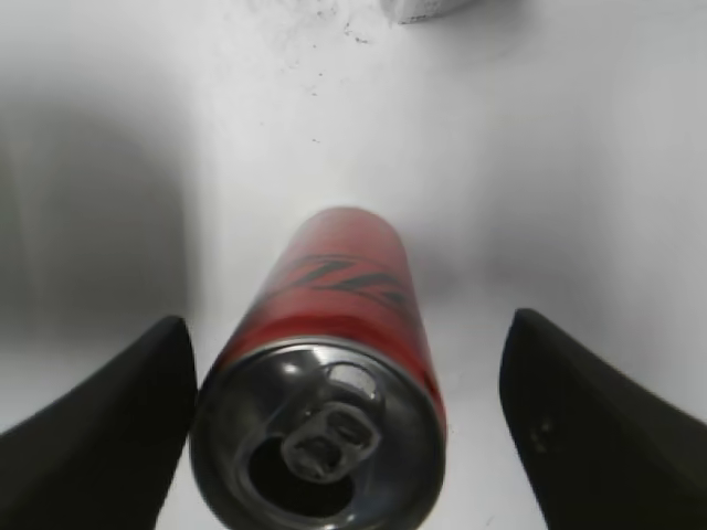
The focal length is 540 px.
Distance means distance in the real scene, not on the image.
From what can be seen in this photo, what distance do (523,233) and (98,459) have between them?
203 mm

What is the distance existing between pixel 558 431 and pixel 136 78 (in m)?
0.216

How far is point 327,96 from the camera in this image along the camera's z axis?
0.232 m

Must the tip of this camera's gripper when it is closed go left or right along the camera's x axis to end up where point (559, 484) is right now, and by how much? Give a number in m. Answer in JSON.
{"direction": "right", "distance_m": 0.037}

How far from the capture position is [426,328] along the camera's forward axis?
256mm

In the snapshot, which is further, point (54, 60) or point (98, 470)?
point (54, 60)

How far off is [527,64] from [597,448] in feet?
0.590

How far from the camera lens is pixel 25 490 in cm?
6.0

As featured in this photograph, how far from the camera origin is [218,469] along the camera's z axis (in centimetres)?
11.3

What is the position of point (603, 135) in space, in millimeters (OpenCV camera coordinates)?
(105, -46, 230)

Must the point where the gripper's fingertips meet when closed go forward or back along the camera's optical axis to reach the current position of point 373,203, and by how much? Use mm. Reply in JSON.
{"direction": "forward", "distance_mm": 121}

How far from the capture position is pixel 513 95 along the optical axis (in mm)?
228

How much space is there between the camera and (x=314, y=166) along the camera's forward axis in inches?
9.42

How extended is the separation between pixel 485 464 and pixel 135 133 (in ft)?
0.750

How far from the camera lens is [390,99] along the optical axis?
231 mm

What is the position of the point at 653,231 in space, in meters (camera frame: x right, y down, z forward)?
(0.130, -0.006, 0.239)

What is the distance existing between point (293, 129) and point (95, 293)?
123 mm

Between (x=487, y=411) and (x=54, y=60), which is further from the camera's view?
(x=487, y=411)

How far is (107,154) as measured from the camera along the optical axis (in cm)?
24.2

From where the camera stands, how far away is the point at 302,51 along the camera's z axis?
0.228m

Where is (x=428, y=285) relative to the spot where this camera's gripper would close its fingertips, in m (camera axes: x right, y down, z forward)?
(0.035, -0.007, 0.129)

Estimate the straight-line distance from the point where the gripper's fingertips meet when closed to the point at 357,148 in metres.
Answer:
0.134

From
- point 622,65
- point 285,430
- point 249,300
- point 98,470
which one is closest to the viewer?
point 98,470

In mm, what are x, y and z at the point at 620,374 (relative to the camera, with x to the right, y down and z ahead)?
(45, 22, 94)

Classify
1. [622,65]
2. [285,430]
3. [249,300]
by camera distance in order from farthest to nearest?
[249,300]
[622,65]
[285,430]

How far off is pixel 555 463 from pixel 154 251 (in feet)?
0.670

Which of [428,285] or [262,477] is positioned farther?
[428,285]
